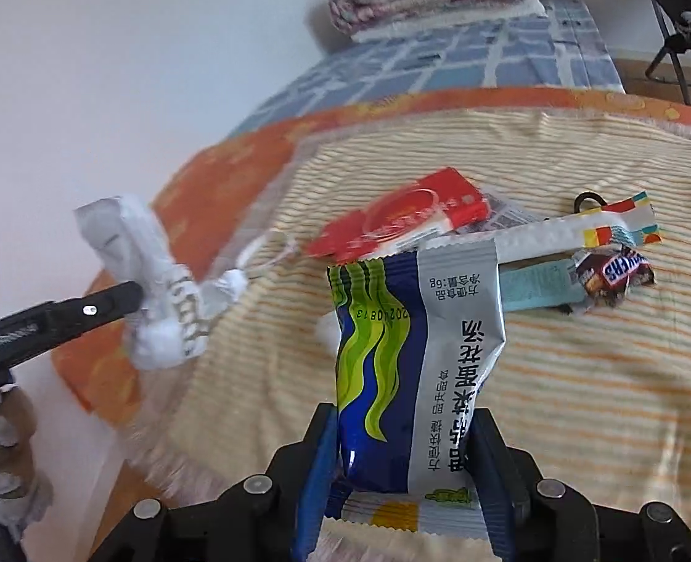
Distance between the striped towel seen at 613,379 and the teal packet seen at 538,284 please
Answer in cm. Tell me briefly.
About 9 cm.
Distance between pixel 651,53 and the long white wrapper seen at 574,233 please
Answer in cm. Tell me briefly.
About 173 cm.
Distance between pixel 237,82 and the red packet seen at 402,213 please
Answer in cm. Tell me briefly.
About 100 cm.
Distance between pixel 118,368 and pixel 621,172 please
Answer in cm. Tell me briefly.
About 64 cm.
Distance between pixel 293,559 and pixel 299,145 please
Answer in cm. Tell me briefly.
About 59 cm.
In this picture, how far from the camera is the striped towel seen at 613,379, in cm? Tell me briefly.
The depth is 19 cm.
